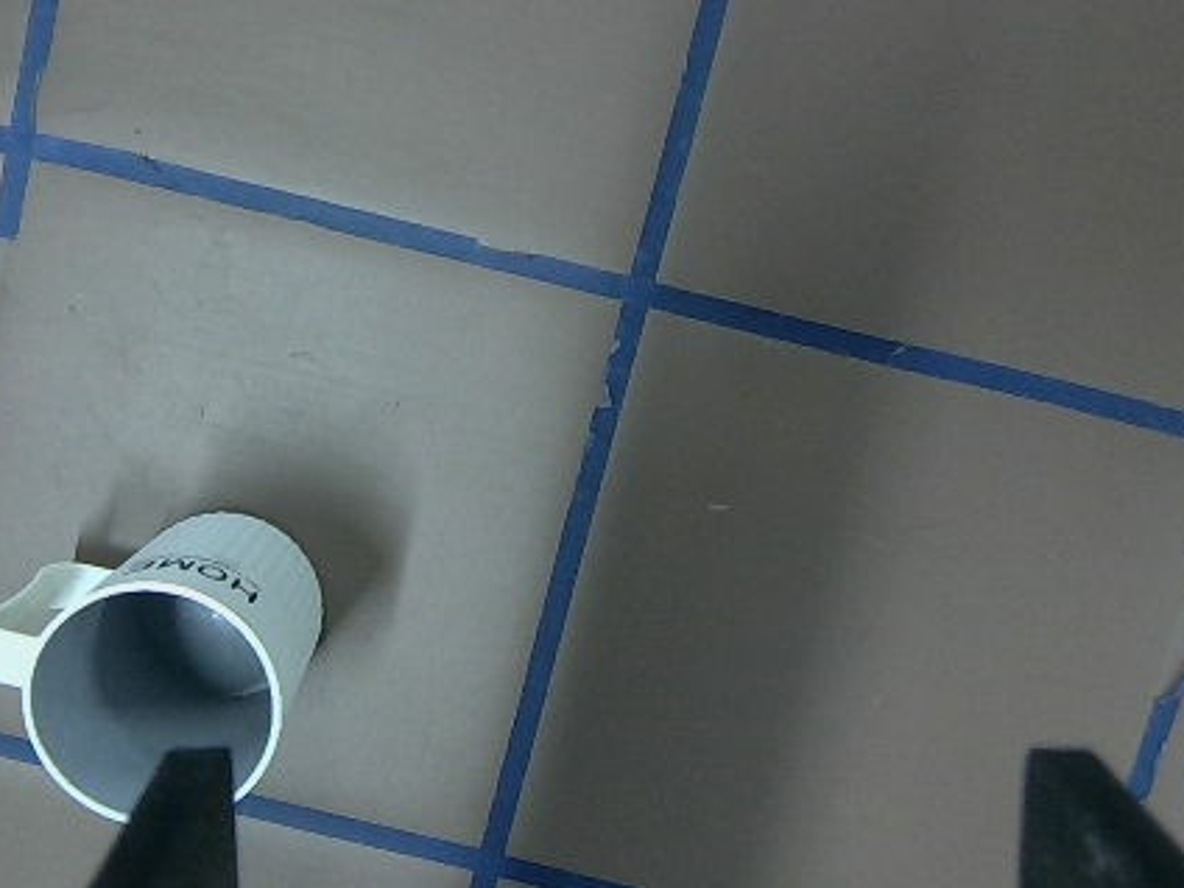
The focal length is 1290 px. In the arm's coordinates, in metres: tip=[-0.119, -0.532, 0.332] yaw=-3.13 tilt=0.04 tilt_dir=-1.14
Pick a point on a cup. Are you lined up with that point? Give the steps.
Cup: at (154, 654)
Spot straight below the gripper: (572, 396)
Gap right in the picture: about -0.166 m
Gap up in the picture: about -0.099 m
Picture right, in the arm's axes = (cos(yaw), sin(yaw)) = (cos(-3.13), sin(-3.13)) = (-1.000, -0.012)
Picture up, in the arm's axes = (-sin(yaw), cos(yaw)) = (0.012, -1.000)
Move = gap right * picture right + gap up * picture up = -0.166 * (-1.000, -0.012) + (-0.099) * (0.012, -1.000) = (0.165, 0.101) m
New position = tip + move = (-0.119, -0.532) + (0.165, 0.101) = (0.046, -0.431) m
Distance to move = sqrt(0.165^2 + 0.101^2) = 0.193 m
Lined up (within 0.02 m)? 0.193 >= 0.02, so no
